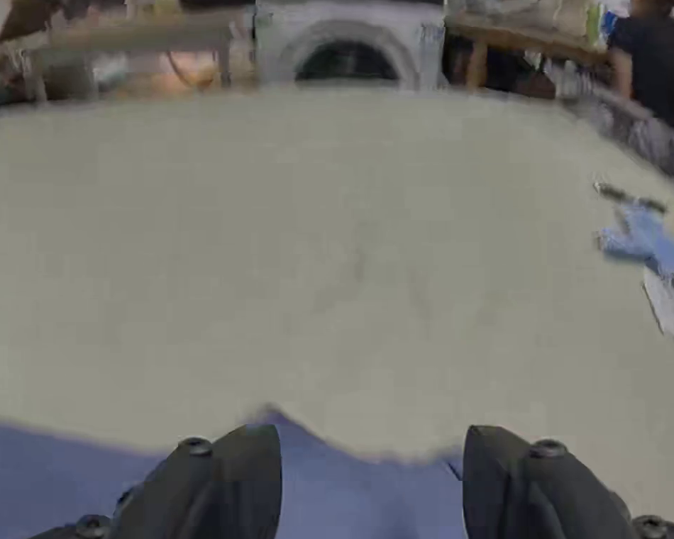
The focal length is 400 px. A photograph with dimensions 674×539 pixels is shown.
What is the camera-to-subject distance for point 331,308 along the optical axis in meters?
0.325

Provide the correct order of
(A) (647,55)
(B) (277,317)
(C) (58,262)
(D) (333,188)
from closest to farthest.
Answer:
(B) (277,317) < (C) (58,262) < (D) (333,188) < (A) (647,55)

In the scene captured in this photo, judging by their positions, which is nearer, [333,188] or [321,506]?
[321,506]

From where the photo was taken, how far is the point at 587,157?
2.042 feet

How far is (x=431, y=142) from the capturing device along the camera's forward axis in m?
0.612

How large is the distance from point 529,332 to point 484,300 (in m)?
0.049

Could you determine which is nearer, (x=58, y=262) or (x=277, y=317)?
(x=277, y=317)

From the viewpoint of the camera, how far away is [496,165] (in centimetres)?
55.4

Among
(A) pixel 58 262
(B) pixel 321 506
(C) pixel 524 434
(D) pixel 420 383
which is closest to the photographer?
(B) pixel 321 506

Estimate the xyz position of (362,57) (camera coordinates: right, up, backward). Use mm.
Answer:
(74, 678, -1173)

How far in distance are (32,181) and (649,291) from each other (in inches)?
32.56

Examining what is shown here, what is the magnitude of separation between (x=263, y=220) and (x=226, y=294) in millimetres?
114

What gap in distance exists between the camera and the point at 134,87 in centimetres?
146.4

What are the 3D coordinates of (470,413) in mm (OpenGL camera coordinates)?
(88, -97, -249)

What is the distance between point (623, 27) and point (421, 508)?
1.451m

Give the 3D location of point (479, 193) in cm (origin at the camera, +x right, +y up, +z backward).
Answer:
(17.8, 9.5, -48.0)

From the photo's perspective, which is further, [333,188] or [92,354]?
[333,188]

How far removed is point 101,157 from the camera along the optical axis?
561mm

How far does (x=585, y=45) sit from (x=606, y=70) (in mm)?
115

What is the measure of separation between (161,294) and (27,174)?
0.433m

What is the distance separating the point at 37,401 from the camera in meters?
0.239

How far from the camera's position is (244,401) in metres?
0.257

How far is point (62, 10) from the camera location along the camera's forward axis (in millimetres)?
1087
